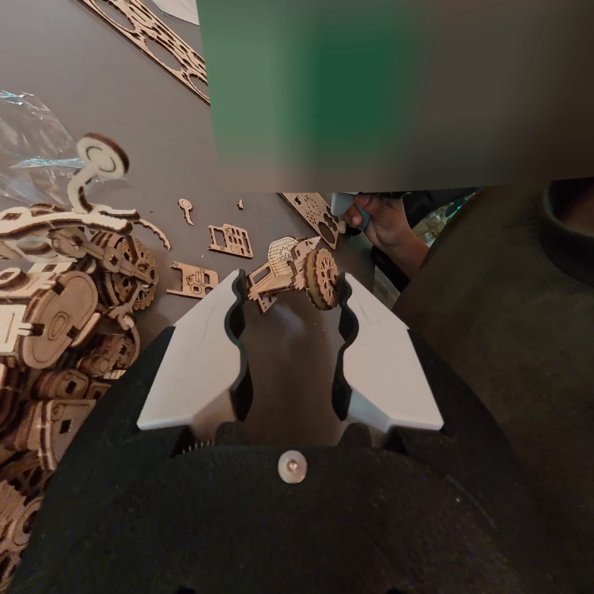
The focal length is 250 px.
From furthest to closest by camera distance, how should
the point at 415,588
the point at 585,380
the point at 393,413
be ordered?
the point at 585,380 → the point at 393,413 → the point at 415,588

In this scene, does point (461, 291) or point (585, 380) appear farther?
point (461, 291)

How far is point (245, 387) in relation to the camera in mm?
70

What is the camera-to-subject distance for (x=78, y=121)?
151mm

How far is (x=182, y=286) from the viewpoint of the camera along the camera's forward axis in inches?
5.80

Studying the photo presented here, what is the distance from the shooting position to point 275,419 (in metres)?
0.15

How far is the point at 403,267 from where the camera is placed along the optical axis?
380mm

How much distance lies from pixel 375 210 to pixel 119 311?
286 mm

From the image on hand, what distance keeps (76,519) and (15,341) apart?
0.151 ft

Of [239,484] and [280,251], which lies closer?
[239,484]

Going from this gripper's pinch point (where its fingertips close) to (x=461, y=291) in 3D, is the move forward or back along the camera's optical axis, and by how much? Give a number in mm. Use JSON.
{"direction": "forward", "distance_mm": 71}

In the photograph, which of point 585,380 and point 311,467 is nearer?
point 311,467

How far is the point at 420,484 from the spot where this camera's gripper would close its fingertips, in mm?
119

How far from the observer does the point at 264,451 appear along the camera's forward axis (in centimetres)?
5.3

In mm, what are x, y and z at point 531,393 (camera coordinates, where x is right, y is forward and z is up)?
(143, 151, -58)

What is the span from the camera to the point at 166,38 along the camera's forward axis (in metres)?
0.26

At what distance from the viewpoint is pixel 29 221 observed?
6.7 centimetres

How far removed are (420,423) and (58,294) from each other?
0.339 ft

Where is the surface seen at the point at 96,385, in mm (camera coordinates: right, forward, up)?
(-67, 84, -30)

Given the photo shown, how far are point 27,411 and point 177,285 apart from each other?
0.09 metres

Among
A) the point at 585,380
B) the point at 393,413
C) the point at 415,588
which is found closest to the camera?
the point at 415,588

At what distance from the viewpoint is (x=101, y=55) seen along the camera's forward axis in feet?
0.62

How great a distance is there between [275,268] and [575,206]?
0.22m

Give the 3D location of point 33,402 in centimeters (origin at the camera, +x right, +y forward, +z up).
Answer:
(-6.9, 6.5, -2.8)

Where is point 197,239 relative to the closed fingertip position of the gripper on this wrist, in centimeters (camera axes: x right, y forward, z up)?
(-7.0, 2.1, 2.5)

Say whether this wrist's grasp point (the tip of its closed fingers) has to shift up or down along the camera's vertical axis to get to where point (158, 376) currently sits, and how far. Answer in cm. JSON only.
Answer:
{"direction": "down", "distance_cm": 3.8}

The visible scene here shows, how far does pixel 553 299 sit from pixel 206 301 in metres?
0.21
